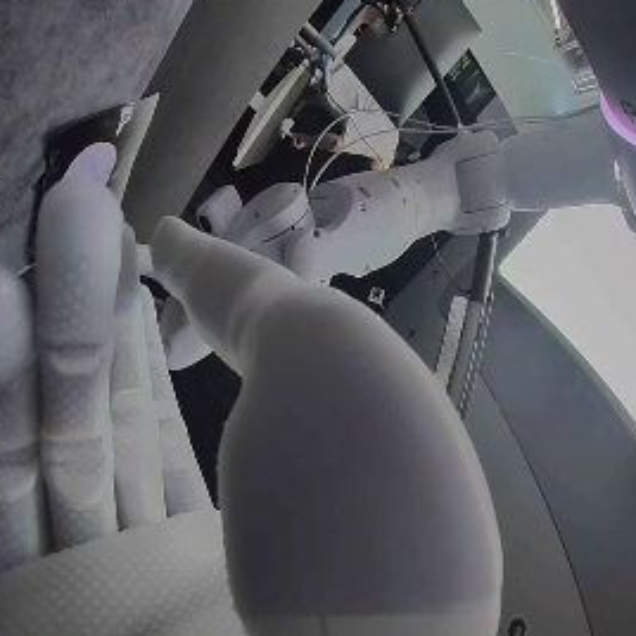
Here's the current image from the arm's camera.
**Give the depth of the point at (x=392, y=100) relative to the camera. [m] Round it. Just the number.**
1.21

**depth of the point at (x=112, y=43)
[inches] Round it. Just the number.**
6

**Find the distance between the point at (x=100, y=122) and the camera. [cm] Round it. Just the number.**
20

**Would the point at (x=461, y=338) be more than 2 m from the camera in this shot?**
No.

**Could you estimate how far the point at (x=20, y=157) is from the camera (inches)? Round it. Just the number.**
5

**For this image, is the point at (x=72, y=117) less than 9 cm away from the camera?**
No.

